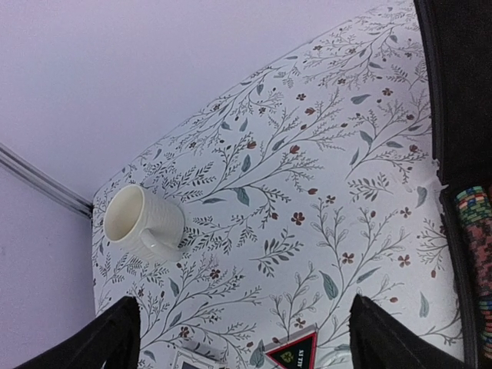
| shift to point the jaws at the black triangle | Right by 5.4 cm / down by 17.3 cm. |
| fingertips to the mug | 25.8 cm. |
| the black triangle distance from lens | 22.7 cm. |
